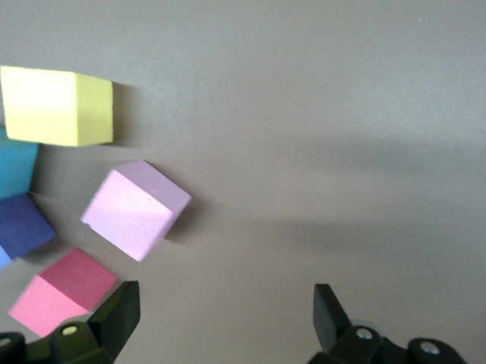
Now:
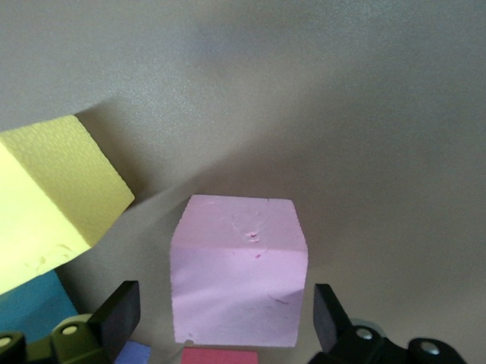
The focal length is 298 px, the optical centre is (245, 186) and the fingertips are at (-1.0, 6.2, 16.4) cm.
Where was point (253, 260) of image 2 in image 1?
[146, 200]
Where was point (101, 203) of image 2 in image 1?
[95, 131]
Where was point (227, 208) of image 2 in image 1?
[154, 176]
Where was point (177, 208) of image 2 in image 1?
[130, 161]
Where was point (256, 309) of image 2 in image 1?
[131, 226]
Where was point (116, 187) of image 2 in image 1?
[106, 129]
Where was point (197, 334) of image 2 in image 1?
[94, 222]
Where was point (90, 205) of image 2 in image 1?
[90, 128]
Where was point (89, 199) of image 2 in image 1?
[91, 125]
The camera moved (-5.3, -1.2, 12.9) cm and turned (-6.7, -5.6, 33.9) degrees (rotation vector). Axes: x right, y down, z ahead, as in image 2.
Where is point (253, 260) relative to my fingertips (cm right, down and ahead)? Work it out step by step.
Same point in image 1: (146, 200)
Lens distortion: small
Without the rotation = (146, 200) rotated by (6.7, 5.6, -33.9) degrees = (190, 210)
Parallax in x = 190 - 253 = -63 px
Pixels from centre = 190 - 245 = -55 px
Depth = (focal length * move right - pixels from centre * move ahead) / parallax = (298 * (-5.3) - (-55) * 12.9) / (-63) = (-1579.4 - (-709.5)) / (-63) = -869.9 / (-63) = 13.8 cm
Right of the camera = (x - centre x) * depth / focal length = (253 - 245) * 13.8 / 298 = 0.4 cm
Down from the camera = (y - centre y) * depth / focal length = (260 - 186) * 13.8 / 298 = 3.4 cm
From the fingertips = (right, down, depth) - fingertips = (0.4, 3.4, 13.8) - (-1.0, 6.2, 16.4) = (1.4, -2.8, -2.6) cm
Is that point where the fingertips would close? no
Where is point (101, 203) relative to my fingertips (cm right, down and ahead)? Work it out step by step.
Same point in image 1: (95, 131)
Lens distortion: small
Without the rotation = (95, 131) rotated by (6.7, 5.6, -33.9) degrees = (113, 182)
Parallax in y = 182 - 203 = -21 px
Pixels from centre = 182 - 186 = -4 px
Depth = (focal length * move down - pixels from centre * move ahead) / parallax = (298 * (-1.2) - (-4) * 12.9) / (-21) = (-357.6 - (-51.6)) / (-21) = -306 / (-21) = 14.6 cm
Right of the camera = (x - centre x) * depth / focal length = (101 - 245) * 14.6 / 298 = -7.1 cm
Down from the camera = (y - centre y) * depth / focal length = (203 - 186) * 14.6 / 298 = 0.8 cm
From the fingertips = (right, down, depth) - fingertips = (-7.1, 0.8, 14.6) - (-1.0, 6.2, 16.4) = (-6.1, -5.4, -1.8) cm
Is that point where the fingertips would close? no
